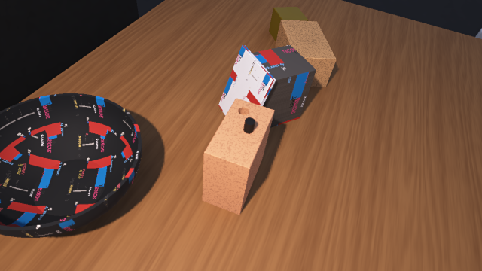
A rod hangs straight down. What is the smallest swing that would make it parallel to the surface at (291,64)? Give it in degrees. roughly 90°
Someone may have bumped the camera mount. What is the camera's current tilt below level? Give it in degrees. roughly 47°
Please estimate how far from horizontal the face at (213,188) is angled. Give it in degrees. roughly 90°
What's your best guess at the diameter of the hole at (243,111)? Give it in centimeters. roughly 1 centimetre
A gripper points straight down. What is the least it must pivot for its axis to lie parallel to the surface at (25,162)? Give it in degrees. roughly 49°
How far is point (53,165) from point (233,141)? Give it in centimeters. roughly 19 centimetres
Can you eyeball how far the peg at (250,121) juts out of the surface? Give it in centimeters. roughly 1 centimetre
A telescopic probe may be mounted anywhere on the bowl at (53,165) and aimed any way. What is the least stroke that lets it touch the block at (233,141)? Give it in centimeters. roughly 6 centimetres
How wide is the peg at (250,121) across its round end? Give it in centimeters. roughly 1 centimetre
